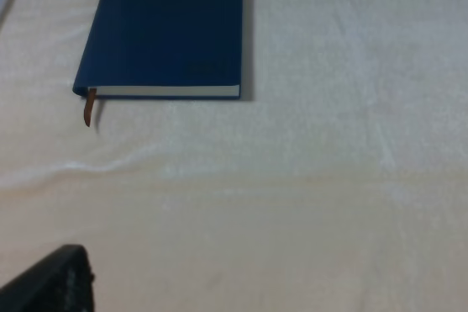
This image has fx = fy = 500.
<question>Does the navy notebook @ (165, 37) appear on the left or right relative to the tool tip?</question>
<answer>Left!</answer>
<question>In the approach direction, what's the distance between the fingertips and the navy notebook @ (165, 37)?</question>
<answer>Something like 42 cm.</answer>
